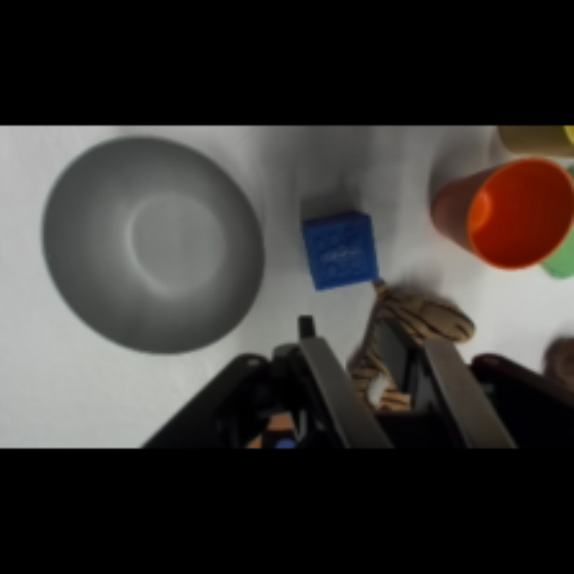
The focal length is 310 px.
Guess how far the table at (52, 372) is from the lens. Give it in cm. No need to be exact. Format: JSON

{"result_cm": 35}

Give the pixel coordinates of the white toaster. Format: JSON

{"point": null}

How far is point (508, 224) from me, looking through this camera? Give it in cm. No need to be exact. Format: JSON

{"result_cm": 28}

For the log: distance between point (101, 418) and point (67, 367)? Give it in cm. No need to be exact. Format: JSON

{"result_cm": 7}

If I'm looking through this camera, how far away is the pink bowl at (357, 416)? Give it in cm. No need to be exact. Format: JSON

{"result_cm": null}

Give a pixel on the blue cube, and its distance along the optical axis in cm. Format: JSON

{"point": [339, 249], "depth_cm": 26}

